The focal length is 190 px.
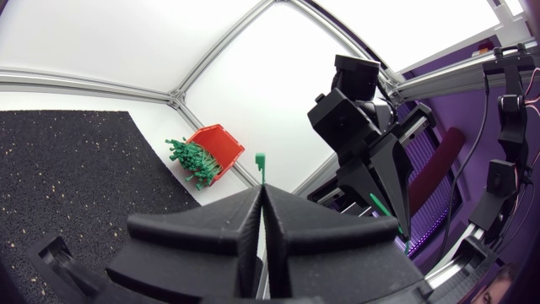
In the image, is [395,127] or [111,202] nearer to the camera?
[395,127]

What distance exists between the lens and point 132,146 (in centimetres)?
40.2

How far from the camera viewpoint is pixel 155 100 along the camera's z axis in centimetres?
70.8

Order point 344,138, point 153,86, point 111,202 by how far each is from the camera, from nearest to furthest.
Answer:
point 344,138, point 111,202, point 153,86

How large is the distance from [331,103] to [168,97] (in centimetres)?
79.6

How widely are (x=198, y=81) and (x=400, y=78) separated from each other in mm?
903

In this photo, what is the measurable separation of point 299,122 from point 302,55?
0.966ft

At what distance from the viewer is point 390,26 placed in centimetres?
45.3

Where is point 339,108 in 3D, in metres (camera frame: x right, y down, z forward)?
(0.069, -0.026, 0.160)

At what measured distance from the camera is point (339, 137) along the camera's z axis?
0.176 m

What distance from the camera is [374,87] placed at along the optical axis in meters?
0.210

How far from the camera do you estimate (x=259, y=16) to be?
0.776 m

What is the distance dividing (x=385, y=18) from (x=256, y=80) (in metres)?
0.580

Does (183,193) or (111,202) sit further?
(183,193)

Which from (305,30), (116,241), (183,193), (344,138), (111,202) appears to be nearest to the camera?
(344,138)

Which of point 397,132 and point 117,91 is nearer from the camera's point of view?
point 397,132

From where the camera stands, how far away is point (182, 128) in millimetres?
744

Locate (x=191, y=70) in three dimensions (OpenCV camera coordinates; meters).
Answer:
(-0.327, -0.313, 0.814)

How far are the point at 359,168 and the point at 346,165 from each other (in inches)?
0.89

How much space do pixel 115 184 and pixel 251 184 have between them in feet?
1.946

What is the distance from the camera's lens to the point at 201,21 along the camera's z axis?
60.5cm

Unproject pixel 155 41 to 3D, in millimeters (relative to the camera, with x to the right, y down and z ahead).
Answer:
(-358, -322, 513)

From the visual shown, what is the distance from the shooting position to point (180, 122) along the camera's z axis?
772 millimetres
